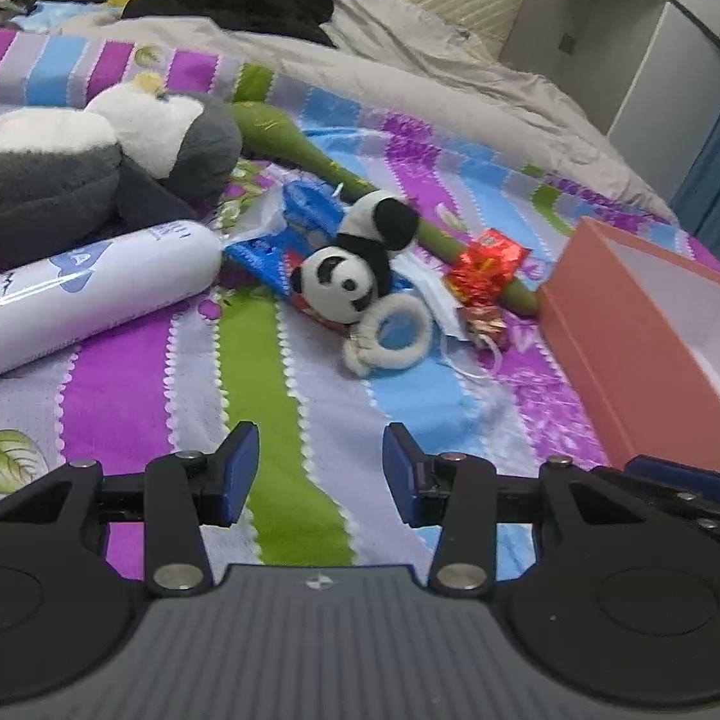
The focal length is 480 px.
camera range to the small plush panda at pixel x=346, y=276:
32.0cm
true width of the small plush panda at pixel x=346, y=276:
5.5cm
